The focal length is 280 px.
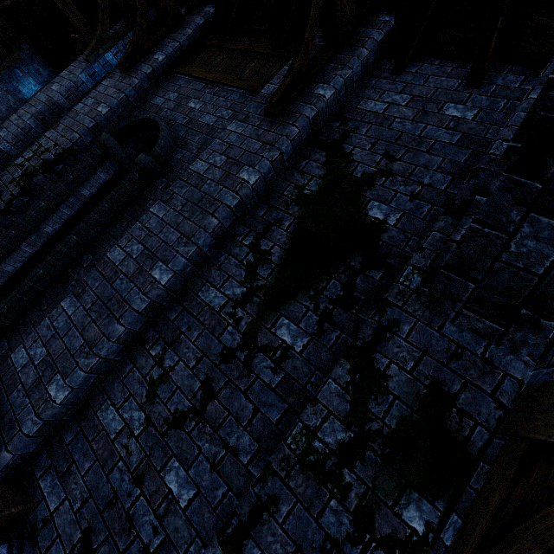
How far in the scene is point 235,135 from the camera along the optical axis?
3588mm

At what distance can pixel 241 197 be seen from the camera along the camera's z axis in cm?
318

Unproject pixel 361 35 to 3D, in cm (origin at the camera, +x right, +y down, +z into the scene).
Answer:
(113, -323, 371)

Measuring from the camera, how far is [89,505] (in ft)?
8.07

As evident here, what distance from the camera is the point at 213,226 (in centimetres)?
308

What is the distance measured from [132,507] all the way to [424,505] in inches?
90.3

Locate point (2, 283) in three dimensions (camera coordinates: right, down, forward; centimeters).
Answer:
(-436, 10, 439)

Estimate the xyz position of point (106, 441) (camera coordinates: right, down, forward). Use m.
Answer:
(-1.64, 1.58, 2.66)

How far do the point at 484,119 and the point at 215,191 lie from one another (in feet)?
9.96

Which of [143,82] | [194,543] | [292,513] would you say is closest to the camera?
[292,513]

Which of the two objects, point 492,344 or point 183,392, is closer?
point 492,344

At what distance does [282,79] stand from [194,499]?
4.84 metres

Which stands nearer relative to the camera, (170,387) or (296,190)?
(170,387)

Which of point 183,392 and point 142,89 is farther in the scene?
point 142,89

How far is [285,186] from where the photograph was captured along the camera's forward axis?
337cm

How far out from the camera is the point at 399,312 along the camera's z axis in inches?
83.0

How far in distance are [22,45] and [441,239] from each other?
74.2 ft

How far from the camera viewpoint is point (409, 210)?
2.76m

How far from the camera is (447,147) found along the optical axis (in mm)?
2939

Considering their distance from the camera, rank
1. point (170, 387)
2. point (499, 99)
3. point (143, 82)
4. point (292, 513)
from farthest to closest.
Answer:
point (143, 82) > point (499, 99) > point (170, 387) > point (292, 513)

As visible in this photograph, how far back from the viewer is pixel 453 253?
2.06 m

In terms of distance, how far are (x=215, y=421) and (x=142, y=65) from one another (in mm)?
6381

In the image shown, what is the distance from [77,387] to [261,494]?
6.97 ft
